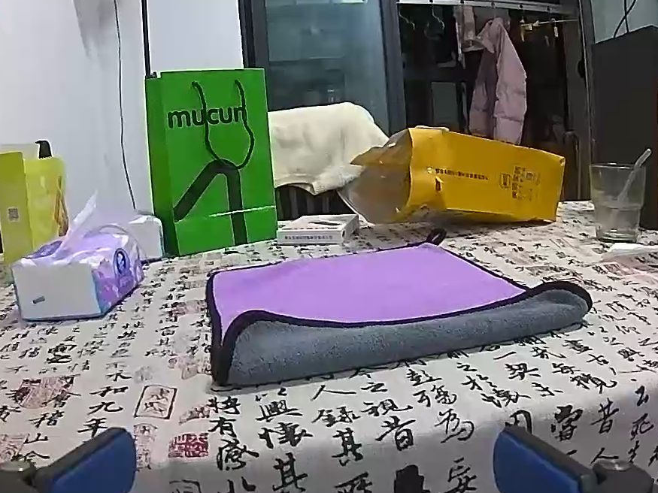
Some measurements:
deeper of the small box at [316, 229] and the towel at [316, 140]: The towel.
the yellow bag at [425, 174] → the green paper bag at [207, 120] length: 324 mm.
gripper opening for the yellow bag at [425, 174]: 118 mm.
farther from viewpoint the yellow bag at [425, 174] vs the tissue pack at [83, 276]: The yellow bag.
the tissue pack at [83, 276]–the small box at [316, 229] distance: 388 mm.
